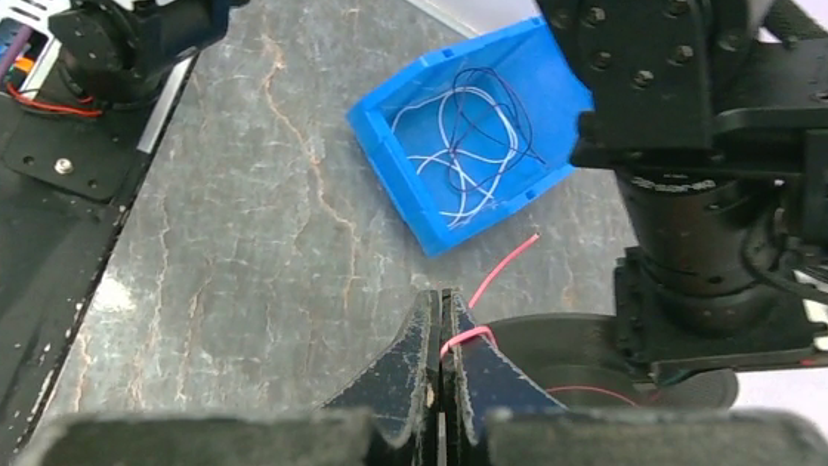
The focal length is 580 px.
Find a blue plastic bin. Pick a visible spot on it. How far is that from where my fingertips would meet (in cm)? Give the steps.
Where the fingertips would meet: at (439, 307), depth: about 14.9 cm
Blue plastic bin: at (555, 110), depth: about 63.6 cm
Ahead = object depth - fingertip depth = 63.6 - 14.9 = 48.7 cm
Right of the fingertips: about 12.0 cm
Down from the fingertips: about -15.7 cm
Distance = sqrt(ahead^2 + right^2 + down^2) = sqrt(48.7^2 + 12.0^2 + (-15.7)^2) = 52.6 cm
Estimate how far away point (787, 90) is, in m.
0.173
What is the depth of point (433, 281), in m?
0.559
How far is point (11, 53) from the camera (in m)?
0.411
